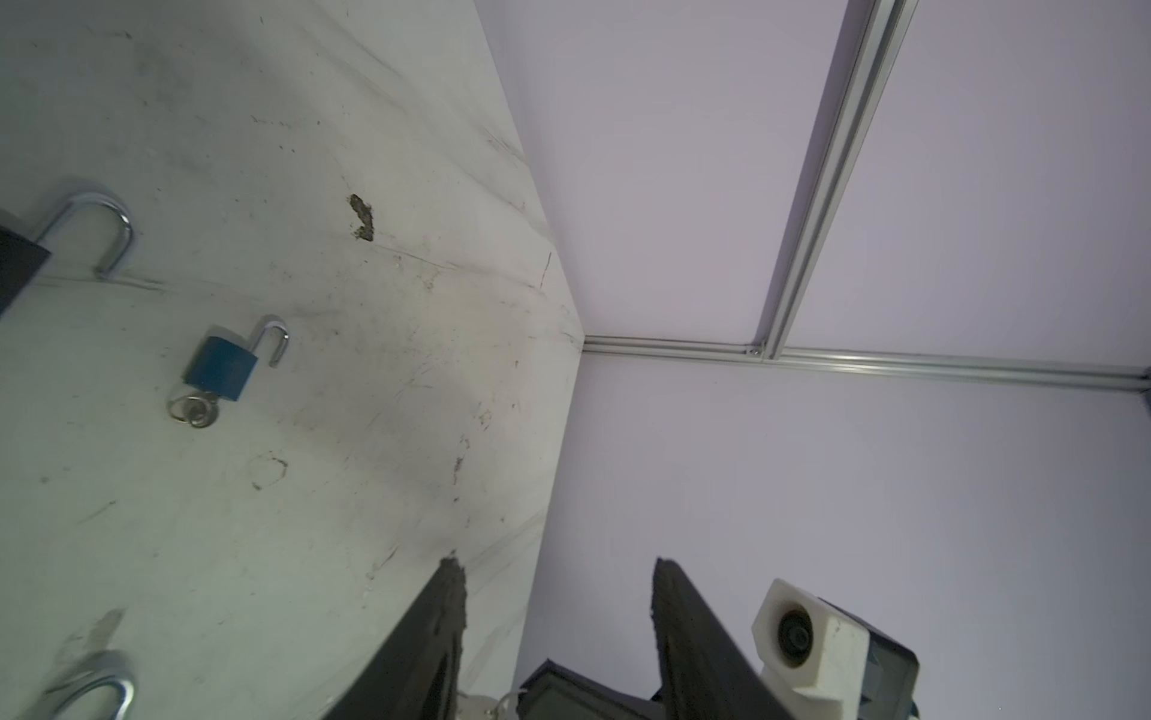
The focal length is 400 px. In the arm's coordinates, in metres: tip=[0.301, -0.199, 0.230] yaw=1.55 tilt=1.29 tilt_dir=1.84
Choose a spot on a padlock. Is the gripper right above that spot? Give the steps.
Padlock: at (222, 366)
Going straight down, the gripper lands at: (22, 468)
Gap right in the image ≈ 0.066 m
Gap up in the image ≈ 0.024 m
Image right, in the arm's axes = (cos(yaw), sin(yaw)) = (cos(1.55), sin(1.55)) = (0.021, 1.000)
Image up, in the arm's axes = (-sin(yaw), cos(yaw)) = (-1.000, 0.021)
Move = gap right · image right + gap up · image up = 0.066 · (0.021, 1.000) + 0.024 · (-1.000, 0.021) = (-0.023, 0.067) m
Goal = tip + move = (0.301, -0.199) + (-0.023, 0.067) = (0.278, -0.132) m
Length of the move = √((-0.023)² + 0.067²) = 0.071 m
Lined up (within 0.02 m)? 0.071 ≥ 0.02, so no
